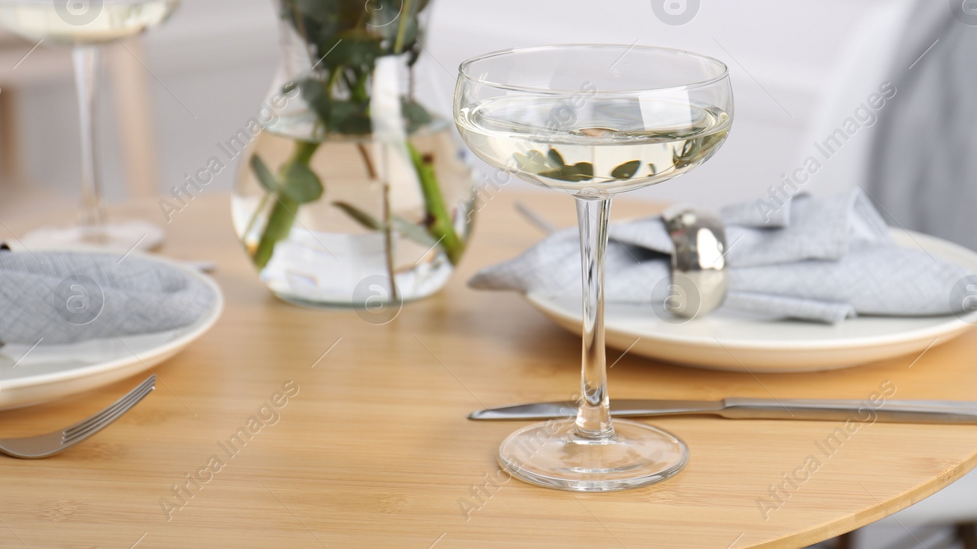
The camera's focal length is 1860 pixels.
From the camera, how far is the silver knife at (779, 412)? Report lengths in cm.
84.7 cm or so.

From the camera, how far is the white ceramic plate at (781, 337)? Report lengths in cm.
88.4 cm or so.

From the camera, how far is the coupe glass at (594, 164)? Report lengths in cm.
74.8 cm or so.

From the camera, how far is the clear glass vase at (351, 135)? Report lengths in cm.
95.9 cm or so.

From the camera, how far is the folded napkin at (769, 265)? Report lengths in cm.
92.9 cm or so.

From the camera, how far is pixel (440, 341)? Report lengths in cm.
94.5 cm or so.

